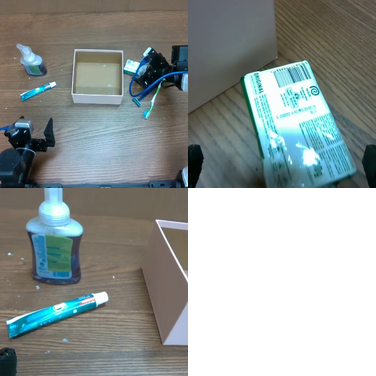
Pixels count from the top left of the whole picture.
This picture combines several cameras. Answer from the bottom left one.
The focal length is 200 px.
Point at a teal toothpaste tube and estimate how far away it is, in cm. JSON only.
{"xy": [57, 314], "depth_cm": 27.8}
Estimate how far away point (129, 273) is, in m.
0.395
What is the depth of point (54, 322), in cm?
28.4
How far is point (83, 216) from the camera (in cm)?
56.5
